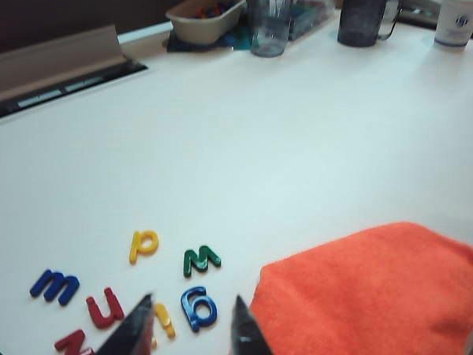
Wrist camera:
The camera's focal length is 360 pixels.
Input: To set a cup down as far from the letter magnets as possible, which side of the image should it go on, left or right?
Output: right
Input: Would shifting the gripper slightly rightward, as seen by the camera, bring it nearer to the letter magnets?
Output: no
Input: Which vertical rule-of-thirds line is the orange cloth at pixel column 363, row 292 farther from: left or right?
Output: left
